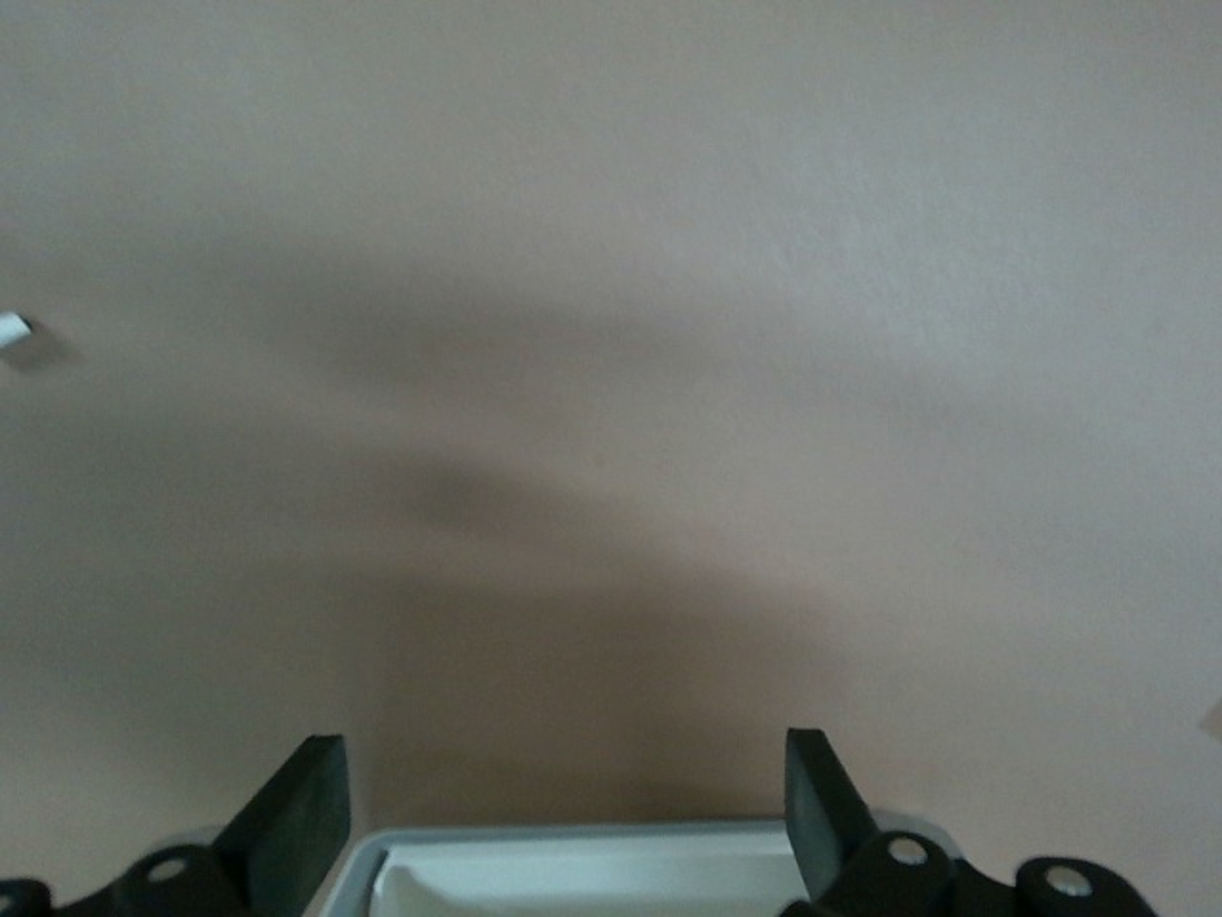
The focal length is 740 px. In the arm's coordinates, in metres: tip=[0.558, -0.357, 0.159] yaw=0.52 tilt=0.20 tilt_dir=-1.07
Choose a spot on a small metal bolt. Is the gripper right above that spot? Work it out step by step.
Small metal bolt: at (1066, 879)
Spot straight below the gripper: (594, 503)
Gap right in the picture ≈ 0.069 m
Gap up in the picture ≈ 0.027 m, ignoring height (the point only appears below the landing spot because of the viewpoint)
Picture right, in the arm's axes = (cos(yaw), sin(yaw)) = (cos(0.52), sin(0.52)) = (0.868, 0.497)
Picture up, in the arm's axes = (-sin(yaw), cos(yaw)) = (-0.497, 0.868)
Move = gap right * picture right + gap up * picture up = 0.069 * (0.868, 0.497) + 0.027 * (-0.497, 0.868) = (0.046, 0.058) m
Goal = tip + move = (0.558, -0.357) + (0.046, 0.058) = (0.604, -0.299) m
Distance to move = sqrt(0.046^2 + 0.058^2) = 0.074 m
Lined up (within 0.02 m)? 0.074 >= 0.02, so no
